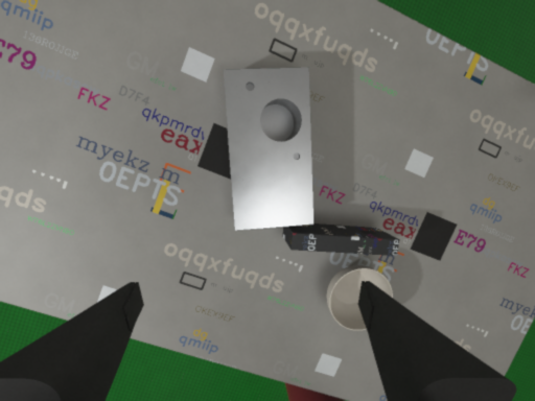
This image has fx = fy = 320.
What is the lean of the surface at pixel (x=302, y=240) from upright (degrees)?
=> 90°
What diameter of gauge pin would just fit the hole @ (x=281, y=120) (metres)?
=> 0.05 m
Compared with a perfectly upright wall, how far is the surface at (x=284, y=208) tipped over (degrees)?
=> 90°
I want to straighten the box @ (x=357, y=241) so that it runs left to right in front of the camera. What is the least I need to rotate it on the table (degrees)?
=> 5°
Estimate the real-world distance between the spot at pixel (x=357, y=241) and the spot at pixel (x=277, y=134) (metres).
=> 0.17 m
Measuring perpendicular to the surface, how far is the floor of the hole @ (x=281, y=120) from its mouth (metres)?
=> 0.05 m
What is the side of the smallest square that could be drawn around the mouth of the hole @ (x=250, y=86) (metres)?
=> 0.01 m
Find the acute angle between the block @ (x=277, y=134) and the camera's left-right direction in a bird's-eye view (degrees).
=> 87°
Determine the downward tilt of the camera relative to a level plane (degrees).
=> 79°
